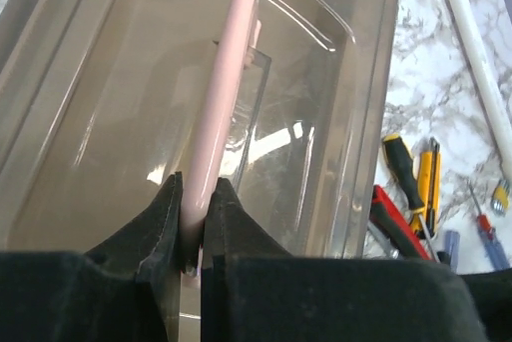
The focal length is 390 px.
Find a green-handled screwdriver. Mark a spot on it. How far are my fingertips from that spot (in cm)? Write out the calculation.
Where the fingertips would meet: at (200, 186), depth ≈ 14.9 cm
Green-handled screwdriver: at (395, 151), depth ≈ 49.2 cm
Forward = object depth − fingertip depth = 49.2 − 14.9 = 34.3 cm
Right of the fingertips ≈ 23.2 cm
Down from the fingertips ≈ 0.0 cm
Distance = √(forward² + right² + down²) = √(34.3² + 23.2² + 0.0²) = 41.4 cm
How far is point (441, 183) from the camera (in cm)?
55.7
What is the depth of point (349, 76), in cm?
23.1
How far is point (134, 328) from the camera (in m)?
0.060
